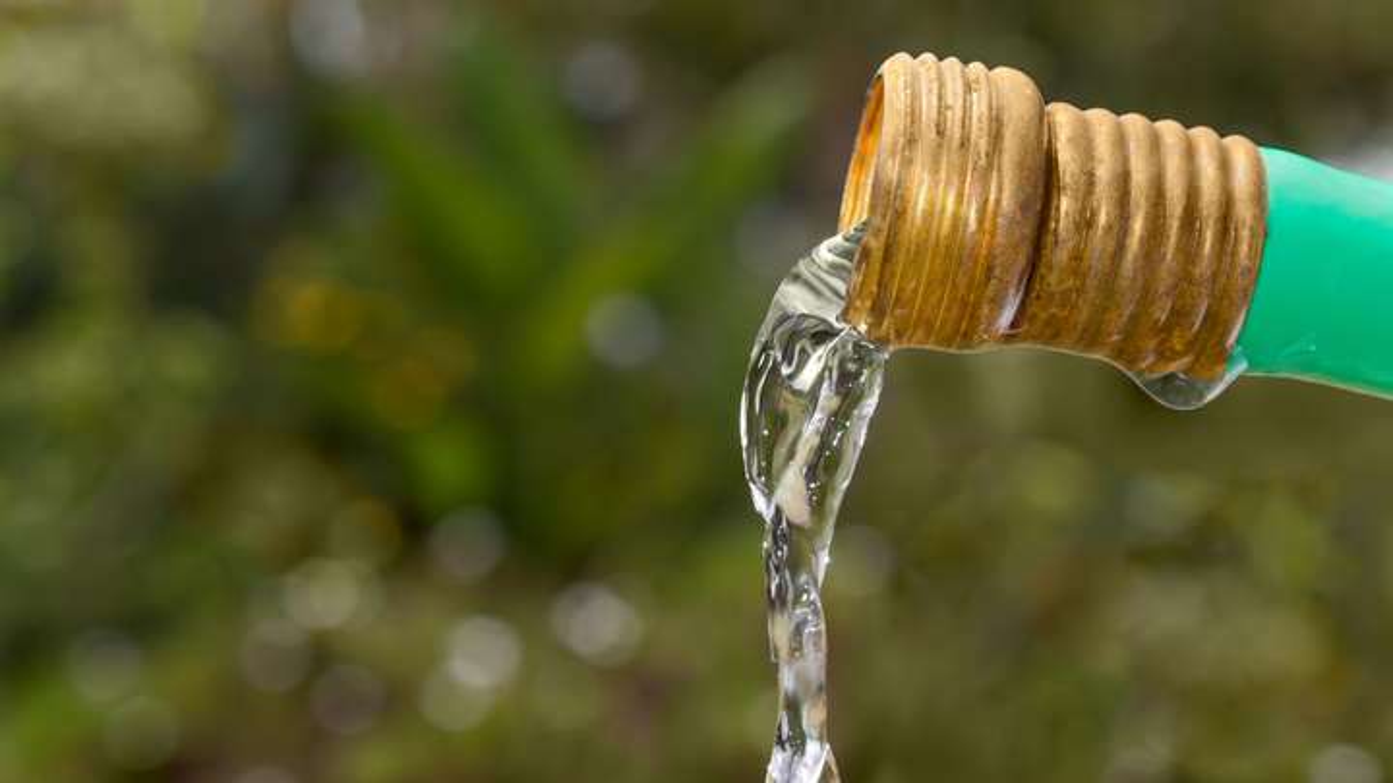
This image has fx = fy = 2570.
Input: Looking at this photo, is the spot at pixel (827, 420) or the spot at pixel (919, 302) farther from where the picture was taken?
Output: The spot at pixel (827, 420) is the more distant one.
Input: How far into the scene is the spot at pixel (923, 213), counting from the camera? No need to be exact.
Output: Around 230 mm.
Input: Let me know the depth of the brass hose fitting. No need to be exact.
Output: I'd say 234 mm.
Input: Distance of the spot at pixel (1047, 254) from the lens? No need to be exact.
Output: 235 mm, roughly.
